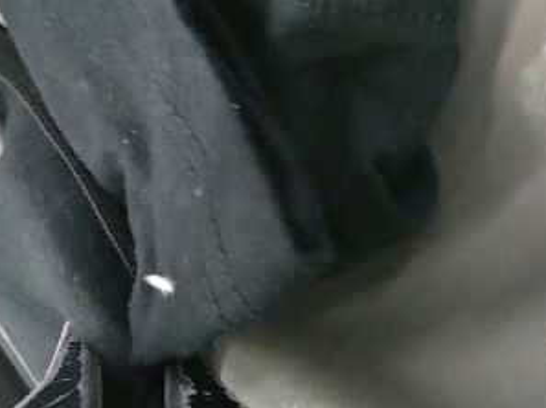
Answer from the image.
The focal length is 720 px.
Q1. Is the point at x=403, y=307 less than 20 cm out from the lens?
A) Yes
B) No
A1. A

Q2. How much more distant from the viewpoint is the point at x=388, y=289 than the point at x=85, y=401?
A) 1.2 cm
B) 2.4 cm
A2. B

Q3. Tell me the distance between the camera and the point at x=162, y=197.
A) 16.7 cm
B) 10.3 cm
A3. B

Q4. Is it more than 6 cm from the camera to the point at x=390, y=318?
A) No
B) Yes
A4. B

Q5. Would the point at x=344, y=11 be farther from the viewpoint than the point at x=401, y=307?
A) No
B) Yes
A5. A

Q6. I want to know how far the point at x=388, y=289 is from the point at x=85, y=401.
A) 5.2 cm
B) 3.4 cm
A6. A

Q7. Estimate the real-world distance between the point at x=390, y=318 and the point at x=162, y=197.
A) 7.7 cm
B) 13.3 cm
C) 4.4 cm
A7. C

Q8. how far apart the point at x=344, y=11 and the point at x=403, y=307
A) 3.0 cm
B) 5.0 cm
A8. B

